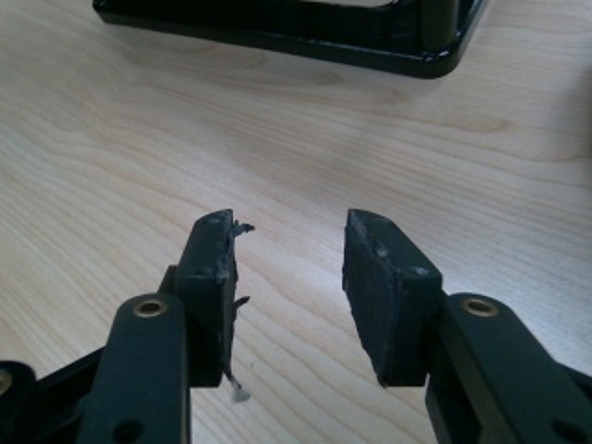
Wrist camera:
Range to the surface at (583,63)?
7.3 in
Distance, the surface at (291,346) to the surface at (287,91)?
5.4 in
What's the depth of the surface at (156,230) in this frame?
8.5 in
